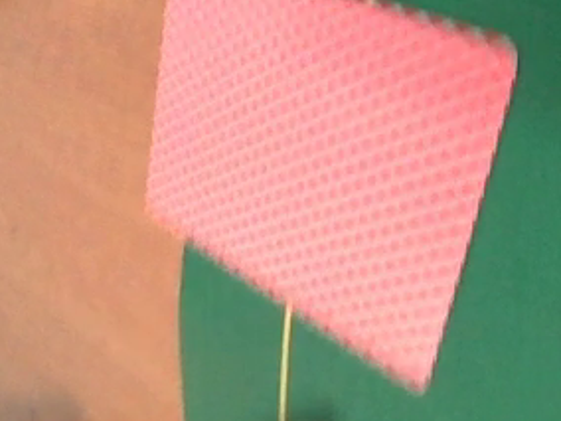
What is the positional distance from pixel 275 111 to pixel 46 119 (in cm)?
9.8

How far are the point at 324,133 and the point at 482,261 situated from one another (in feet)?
0.133

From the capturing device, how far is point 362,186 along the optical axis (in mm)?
144

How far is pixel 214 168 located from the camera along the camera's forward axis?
175 millimetres

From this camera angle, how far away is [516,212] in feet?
0.398

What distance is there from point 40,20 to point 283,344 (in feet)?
0.396

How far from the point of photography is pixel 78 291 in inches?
9.17

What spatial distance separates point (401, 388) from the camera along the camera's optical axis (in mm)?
144

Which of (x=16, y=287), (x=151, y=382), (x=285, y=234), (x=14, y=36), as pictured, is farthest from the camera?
(x=16, y=287)

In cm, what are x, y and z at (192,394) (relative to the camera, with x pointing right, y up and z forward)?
(-2.1, -4.6, 19.5)

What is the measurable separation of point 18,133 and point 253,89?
111mm

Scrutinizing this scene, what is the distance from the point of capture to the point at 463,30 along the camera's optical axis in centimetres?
12.4

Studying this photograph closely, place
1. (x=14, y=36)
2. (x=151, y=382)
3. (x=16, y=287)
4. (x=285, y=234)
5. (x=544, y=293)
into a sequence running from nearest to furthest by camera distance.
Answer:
(x=544, y=293) < (x=285, y=234) < (x=151, y=382) < (x=14, y=36) < (x=16, y=287)

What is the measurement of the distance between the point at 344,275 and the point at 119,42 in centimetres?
8.9

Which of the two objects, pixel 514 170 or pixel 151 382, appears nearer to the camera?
pixel 514 170

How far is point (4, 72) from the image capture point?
0.245m

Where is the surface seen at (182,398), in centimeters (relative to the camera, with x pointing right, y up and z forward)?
(-2.4, -4.8, 19.9)

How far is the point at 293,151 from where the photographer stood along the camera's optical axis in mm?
156

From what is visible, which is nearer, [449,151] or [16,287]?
[449,151]

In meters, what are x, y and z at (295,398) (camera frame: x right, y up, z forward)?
(0.003, -0.040, 0.167)

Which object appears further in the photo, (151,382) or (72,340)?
(72,340)

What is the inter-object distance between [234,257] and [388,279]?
44 mm

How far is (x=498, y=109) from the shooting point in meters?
0.121
